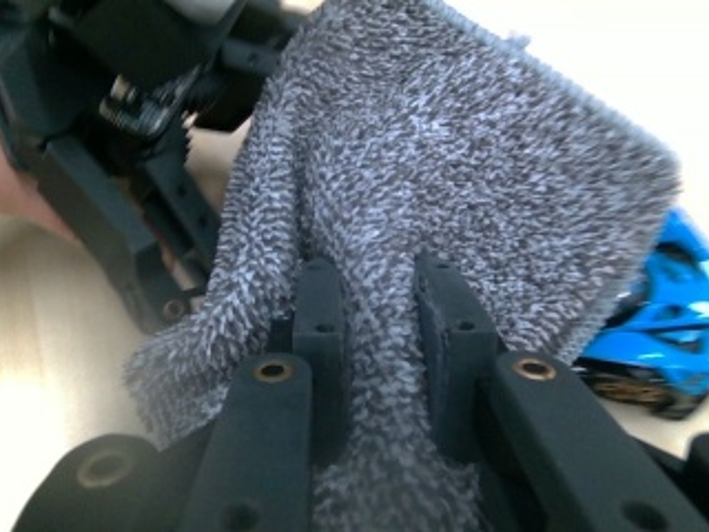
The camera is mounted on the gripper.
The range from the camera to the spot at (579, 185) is 10 centimetres.
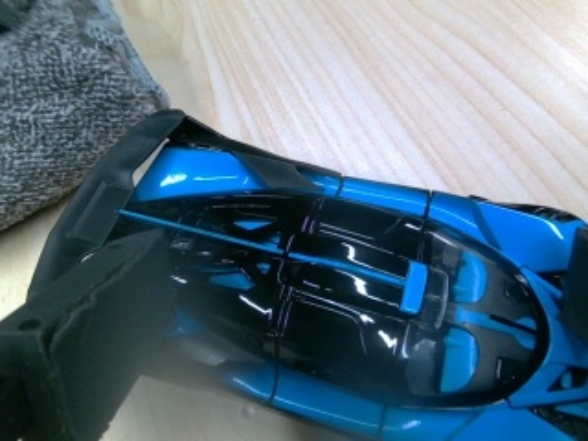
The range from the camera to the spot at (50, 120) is 13 centimetres.
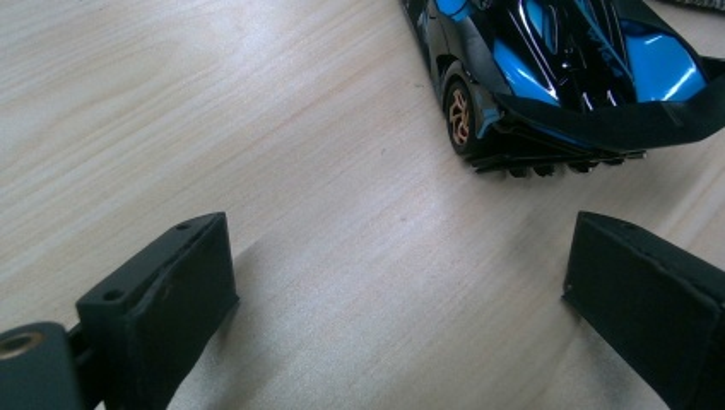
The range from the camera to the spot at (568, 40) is 10 centimetres.
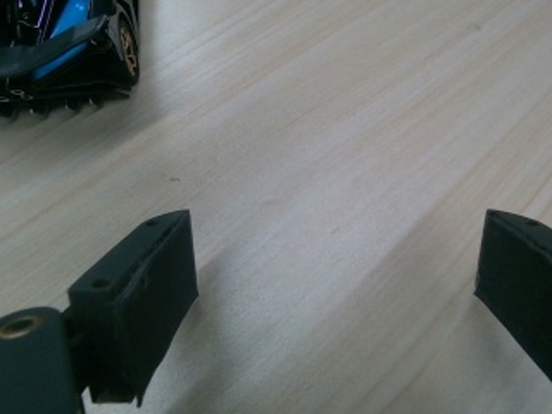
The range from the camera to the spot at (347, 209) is 12 centimetres.
